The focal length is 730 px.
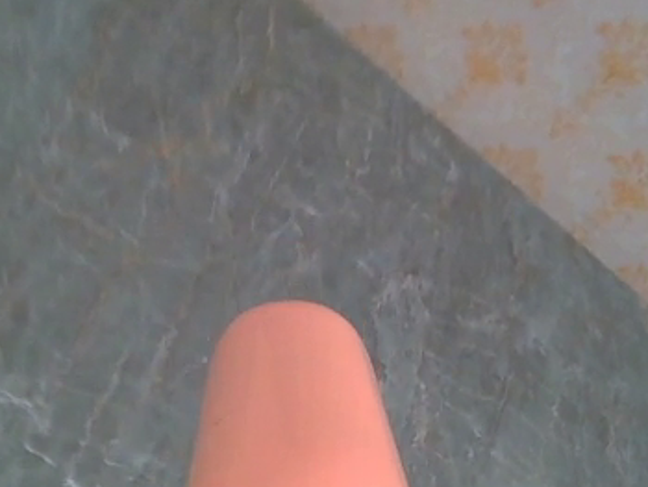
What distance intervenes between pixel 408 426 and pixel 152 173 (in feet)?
0.551

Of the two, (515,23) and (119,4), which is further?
(515,23)

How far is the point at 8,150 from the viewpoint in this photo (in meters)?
0.309

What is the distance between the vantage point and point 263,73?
0.440 metres

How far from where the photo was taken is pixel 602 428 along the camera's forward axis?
1.321ft

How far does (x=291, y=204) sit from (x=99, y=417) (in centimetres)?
16.3

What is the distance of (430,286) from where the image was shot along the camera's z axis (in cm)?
40.0

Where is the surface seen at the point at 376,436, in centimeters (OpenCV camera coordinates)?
(0.5, 1.9, 7.2)

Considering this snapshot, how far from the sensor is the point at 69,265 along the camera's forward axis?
290 mm

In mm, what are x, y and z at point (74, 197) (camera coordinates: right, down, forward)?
(-108, -20, 312)

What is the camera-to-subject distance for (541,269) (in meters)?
0.468

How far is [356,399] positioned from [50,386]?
0.210 m

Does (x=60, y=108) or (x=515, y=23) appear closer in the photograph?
(x=60, y=108)

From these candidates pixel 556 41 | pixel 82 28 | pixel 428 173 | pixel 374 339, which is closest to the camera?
pixel 374 339

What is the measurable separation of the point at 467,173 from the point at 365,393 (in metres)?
0.426

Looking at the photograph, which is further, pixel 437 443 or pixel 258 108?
pixel 258 108

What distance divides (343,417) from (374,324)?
29.0cm

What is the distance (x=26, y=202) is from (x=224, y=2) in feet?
0.725

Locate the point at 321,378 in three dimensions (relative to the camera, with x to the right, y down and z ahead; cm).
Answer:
(0.0, 1.4, 7.7)

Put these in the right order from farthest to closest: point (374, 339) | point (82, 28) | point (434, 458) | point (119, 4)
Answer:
point (119, 4) > point (82, 28) > point (374, 339) > point (434, 458)

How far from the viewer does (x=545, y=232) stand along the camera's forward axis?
0.496 meters

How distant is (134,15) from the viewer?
0.408 metres

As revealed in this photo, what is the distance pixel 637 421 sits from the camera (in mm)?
423
